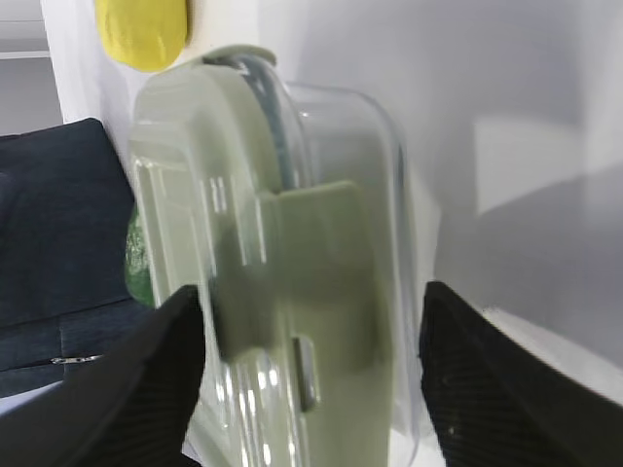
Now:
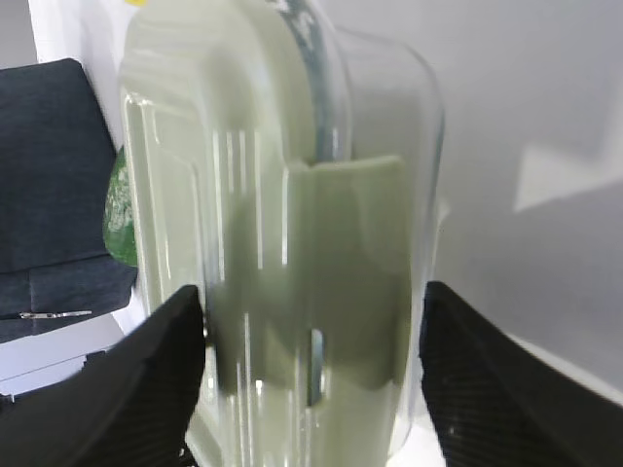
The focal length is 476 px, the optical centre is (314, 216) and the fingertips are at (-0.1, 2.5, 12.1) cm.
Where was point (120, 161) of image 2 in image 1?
[135, 208]
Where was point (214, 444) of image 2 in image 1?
[225, 461]
